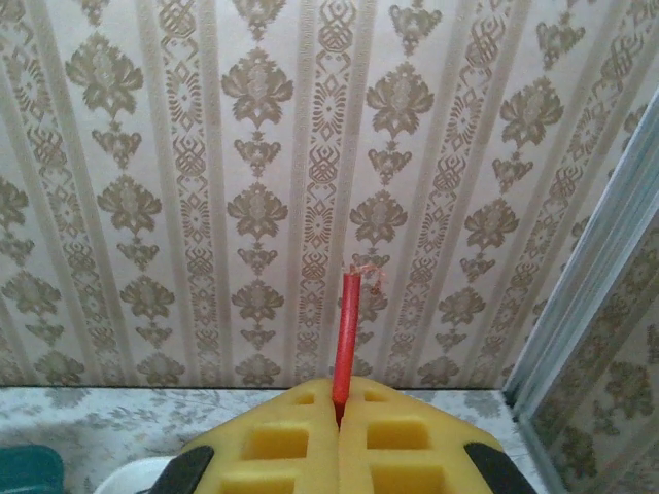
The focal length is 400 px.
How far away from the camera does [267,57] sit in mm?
373

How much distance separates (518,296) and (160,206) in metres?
0.48

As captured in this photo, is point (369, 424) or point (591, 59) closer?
point (369, 424)

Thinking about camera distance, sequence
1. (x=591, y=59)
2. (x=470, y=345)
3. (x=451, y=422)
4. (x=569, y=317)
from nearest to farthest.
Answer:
(x=451, y=422) < (x=591, y=59) < (x=569, y=317) < (x=470, y=345)

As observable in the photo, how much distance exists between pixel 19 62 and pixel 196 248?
24.0 centimetres

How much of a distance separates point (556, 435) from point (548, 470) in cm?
5.8

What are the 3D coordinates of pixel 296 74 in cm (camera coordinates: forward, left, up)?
(38.3, 3.5, 16.5)

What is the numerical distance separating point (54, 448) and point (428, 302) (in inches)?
20.39

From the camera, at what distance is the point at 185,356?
0.58 meters

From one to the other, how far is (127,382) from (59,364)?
9.4 cm

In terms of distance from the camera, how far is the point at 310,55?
374mm

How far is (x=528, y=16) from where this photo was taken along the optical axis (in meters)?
0.37

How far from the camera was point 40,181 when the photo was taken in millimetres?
422

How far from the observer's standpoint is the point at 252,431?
2.74 inches

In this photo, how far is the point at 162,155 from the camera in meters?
0.42

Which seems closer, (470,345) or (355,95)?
(355,95)

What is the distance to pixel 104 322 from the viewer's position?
532mm

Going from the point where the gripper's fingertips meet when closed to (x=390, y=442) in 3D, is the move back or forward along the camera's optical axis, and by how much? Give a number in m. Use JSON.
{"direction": "back", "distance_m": 0.021}

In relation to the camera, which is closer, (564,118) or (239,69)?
(239,69)

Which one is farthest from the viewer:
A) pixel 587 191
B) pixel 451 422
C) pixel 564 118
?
pixel 587 191

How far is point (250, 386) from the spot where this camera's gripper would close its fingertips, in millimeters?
573

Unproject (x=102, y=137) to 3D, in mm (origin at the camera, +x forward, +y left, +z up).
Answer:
(402, 232, 110)

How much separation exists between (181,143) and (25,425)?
435 mm

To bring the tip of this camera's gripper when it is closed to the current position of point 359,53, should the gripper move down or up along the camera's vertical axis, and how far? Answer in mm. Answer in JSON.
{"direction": "up", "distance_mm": 218}

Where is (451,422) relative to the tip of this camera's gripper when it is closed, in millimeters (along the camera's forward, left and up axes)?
(-24, -20, 5)

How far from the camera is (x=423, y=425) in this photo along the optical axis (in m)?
0.07

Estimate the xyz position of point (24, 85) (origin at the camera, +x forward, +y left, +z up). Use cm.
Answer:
(37.1, 28.8, 15.0)
